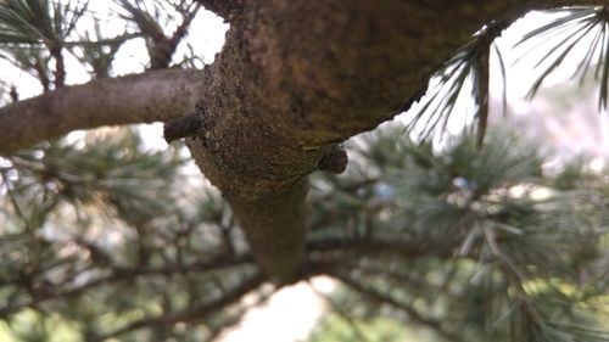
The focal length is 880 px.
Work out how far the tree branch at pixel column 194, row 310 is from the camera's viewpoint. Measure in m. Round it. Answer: Approx. 1.08m
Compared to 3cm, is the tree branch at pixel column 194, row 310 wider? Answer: No
